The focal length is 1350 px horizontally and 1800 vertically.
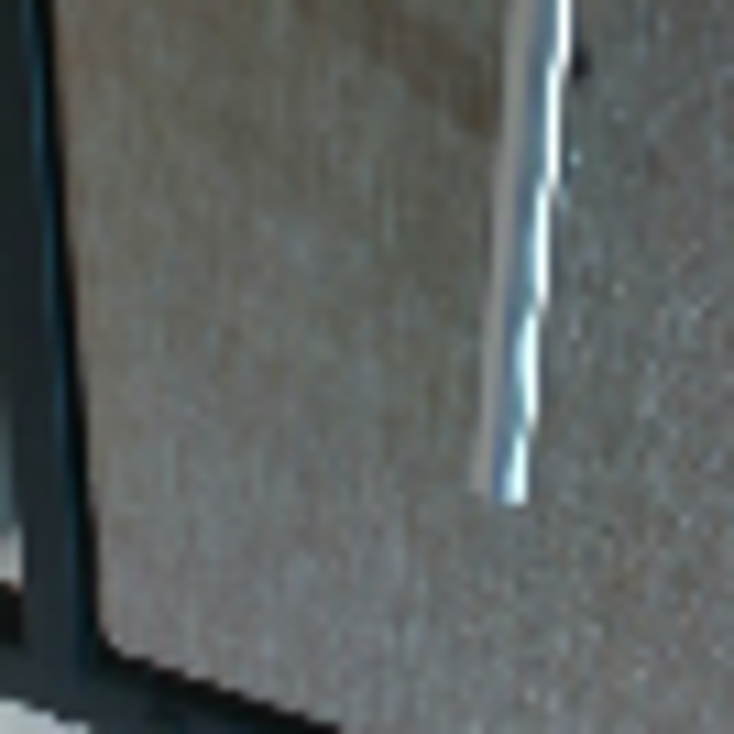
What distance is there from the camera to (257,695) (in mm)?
324

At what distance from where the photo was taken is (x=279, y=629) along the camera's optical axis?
0.314 meters

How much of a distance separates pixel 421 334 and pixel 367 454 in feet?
0.090

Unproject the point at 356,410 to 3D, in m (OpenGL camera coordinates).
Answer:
(-0.002, -0.007, -0.283)

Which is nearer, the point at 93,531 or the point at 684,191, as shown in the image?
the point at 684,191

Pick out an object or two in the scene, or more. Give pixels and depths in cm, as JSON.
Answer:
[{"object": "thin silver bar handle", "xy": [542, 71], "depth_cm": 20.7}]

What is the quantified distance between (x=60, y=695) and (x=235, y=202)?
12.1cm

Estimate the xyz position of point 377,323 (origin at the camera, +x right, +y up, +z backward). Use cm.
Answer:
(0.2, 0.7, -27.2)

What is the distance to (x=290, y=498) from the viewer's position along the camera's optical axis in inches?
11.71

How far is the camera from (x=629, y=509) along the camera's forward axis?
271 mm

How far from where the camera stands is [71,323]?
0.299 m

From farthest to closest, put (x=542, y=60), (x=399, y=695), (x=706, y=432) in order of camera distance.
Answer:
1. (x=399, y=695)
2. (x=706, y=432)
3. (x=542, y=60)

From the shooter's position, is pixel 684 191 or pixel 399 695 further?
pixel 399 695

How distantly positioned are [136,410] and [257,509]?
0.031m

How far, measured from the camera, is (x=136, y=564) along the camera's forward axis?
0.320 m

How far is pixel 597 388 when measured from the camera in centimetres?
26.2

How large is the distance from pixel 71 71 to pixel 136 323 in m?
0.044

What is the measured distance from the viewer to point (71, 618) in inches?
12.95
